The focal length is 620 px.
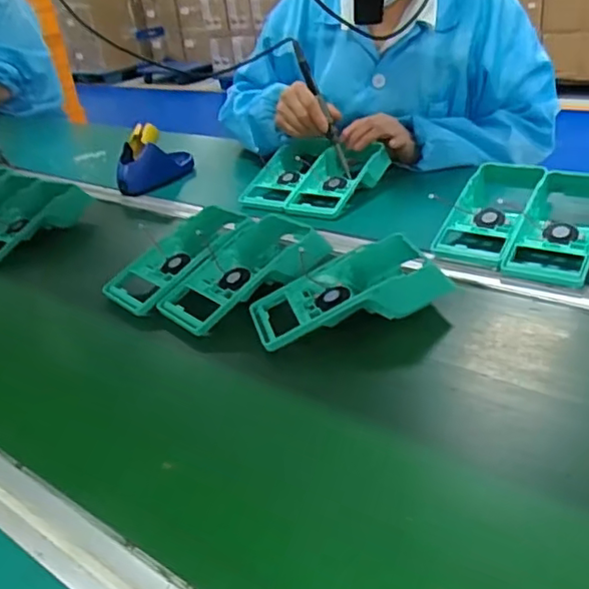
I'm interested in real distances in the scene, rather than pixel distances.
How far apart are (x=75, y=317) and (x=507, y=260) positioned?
82.5cm

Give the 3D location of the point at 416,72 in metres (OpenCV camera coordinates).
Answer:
(0.186, -0.340, 0.943)

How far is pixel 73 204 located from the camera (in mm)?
877

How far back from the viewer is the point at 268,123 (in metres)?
0.93

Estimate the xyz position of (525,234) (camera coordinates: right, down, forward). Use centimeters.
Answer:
(24.2, -6.3, 64.6)

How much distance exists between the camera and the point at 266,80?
3.324 feet

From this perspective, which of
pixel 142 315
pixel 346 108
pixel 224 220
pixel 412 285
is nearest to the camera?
pixel 412 285

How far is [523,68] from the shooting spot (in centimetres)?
93.0

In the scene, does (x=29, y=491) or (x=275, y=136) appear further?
(x=275, y=136)

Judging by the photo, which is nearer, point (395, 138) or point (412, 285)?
point (412, 285)

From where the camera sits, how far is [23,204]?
86.0 centimetres

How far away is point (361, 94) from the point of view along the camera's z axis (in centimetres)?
96.6

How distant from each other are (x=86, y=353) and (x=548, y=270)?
0.90 meters

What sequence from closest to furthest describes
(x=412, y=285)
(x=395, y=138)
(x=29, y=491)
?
1. (x=29, y=491)
2. (x=412, y=285)
3. (x=395, y=138)

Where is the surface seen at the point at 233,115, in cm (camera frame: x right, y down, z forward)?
(-9.9, -29.3, 100.8)

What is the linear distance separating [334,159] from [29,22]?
122.5cm

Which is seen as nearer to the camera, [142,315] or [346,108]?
[142,315]

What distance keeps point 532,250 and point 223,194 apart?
602 mm

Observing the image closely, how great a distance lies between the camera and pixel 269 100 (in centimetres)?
92.8

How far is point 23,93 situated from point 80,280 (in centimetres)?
78.8

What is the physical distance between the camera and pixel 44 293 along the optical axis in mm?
1083

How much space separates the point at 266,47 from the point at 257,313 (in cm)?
58.0

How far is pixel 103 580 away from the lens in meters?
0.37
